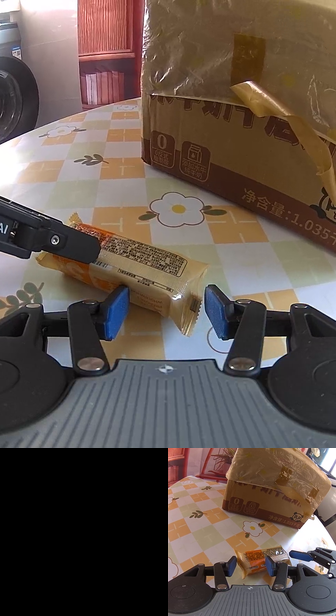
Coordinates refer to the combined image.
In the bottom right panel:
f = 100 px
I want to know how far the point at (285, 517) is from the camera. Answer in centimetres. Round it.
29 cm
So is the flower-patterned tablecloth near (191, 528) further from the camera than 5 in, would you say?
yes
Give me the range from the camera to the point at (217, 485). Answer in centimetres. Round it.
36 cm
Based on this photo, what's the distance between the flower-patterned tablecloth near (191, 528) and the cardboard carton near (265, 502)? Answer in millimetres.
190 mm
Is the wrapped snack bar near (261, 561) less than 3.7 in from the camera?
no
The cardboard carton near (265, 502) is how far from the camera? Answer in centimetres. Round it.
24 cm
